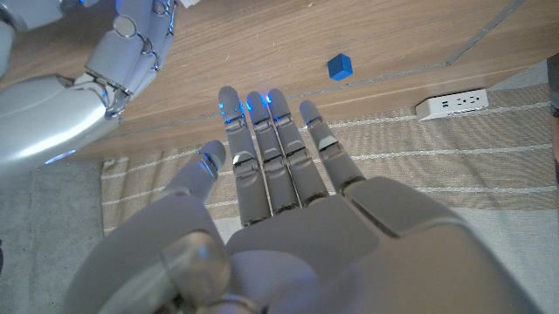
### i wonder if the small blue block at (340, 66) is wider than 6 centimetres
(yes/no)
No.

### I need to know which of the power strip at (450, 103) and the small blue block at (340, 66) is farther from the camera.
The power strip.

